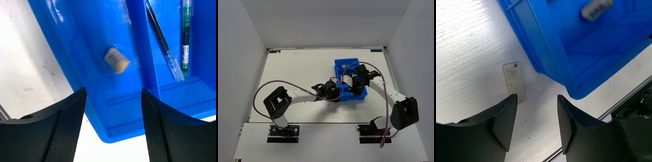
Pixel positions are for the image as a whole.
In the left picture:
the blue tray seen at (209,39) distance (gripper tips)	15.2 cm
